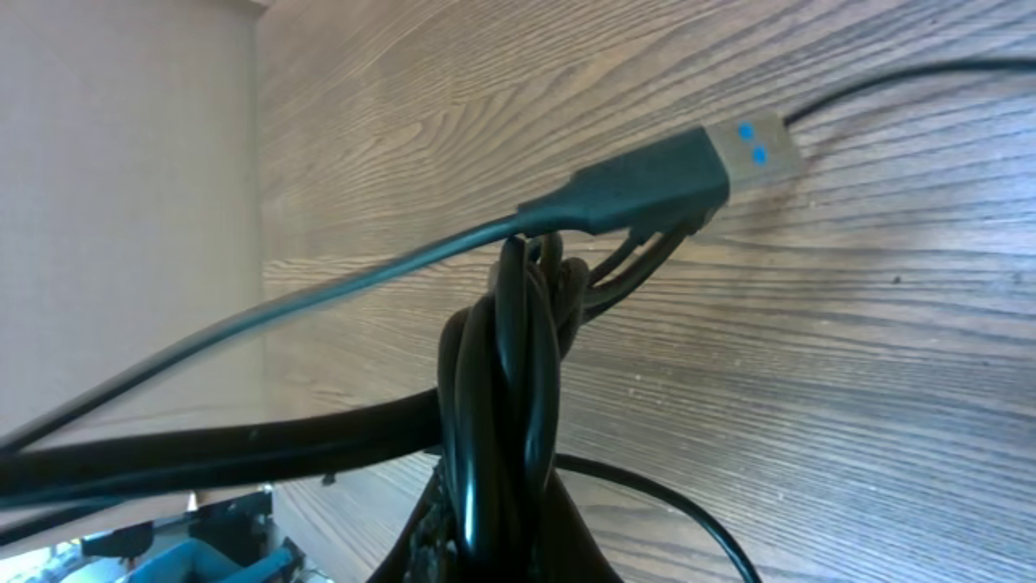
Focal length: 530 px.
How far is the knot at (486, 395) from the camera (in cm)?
8.8
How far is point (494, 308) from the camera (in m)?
0.093
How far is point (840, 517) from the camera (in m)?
0.247
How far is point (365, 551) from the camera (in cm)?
62.0
